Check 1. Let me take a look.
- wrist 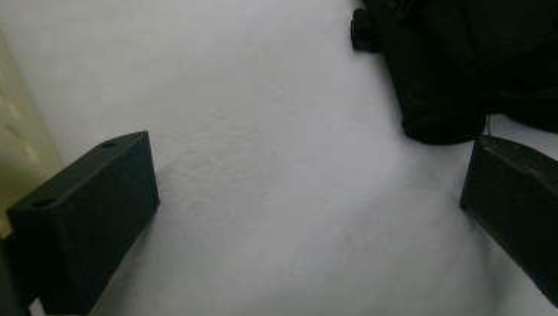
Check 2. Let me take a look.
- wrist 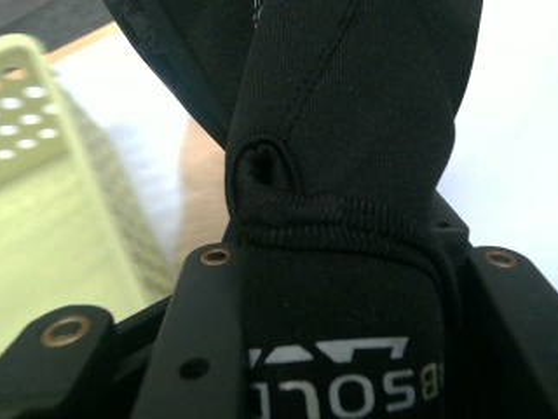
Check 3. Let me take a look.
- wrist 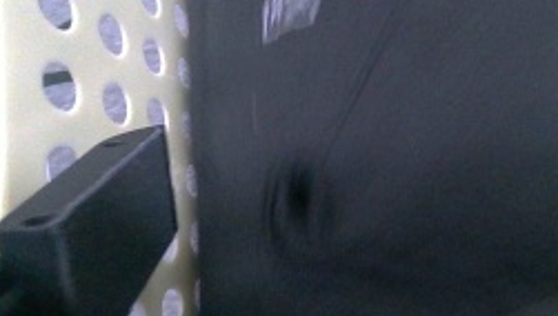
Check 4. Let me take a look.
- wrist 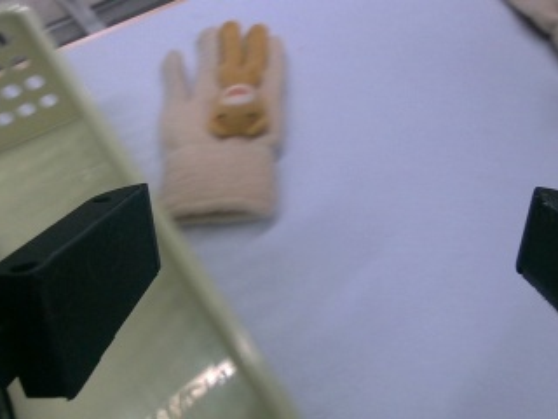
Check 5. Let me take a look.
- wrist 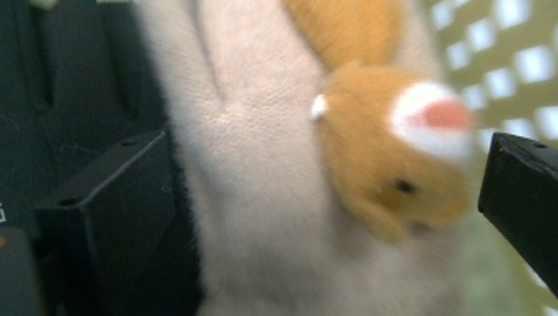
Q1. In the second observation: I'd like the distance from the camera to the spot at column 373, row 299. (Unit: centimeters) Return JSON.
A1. {"estimate_cm": 6.2}

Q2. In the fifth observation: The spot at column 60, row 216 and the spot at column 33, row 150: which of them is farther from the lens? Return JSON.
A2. {"estimate": "spot at column 33, row 150"}

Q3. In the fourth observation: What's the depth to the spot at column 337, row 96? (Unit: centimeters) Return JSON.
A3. {"estimate_cm": 30.4}

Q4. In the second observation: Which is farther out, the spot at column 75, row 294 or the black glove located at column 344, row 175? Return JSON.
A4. {"estimate": "spot at column 75, row 294"}

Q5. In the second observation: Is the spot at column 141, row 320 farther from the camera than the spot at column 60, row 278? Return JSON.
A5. {"estimate": false}

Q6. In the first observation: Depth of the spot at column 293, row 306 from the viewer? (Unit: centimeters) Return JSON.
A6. {"estimate_cm": 8.7}

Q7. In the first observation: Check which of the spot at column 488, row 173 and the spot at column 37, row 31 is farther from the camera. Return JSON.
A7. {"estimate": "spot at column 37, row 31"}

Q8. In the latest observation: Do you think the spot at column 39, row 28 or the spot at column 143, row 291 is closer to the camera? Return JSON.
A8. {"estimate": "spot at column 143, row 291"}

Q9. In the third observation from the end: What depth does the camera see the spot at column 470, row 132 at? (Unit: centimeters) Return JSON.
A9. {"estimate_cm": 10.8}

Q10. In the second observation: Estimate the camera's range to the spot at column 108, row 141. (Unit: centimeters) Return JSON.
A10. {"estimate_cm": 27.3}

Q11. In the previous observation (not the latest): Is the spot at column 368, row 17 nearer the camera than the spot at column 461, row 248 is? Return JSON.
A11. {"estimate": false}

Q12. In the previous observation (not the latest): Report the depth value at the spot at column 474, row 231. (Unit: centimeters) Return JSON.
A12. {"estimate_cm": 23.6}

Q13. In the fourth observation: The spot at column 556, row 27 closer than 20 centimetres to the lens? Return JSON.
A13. {"estimate": false}

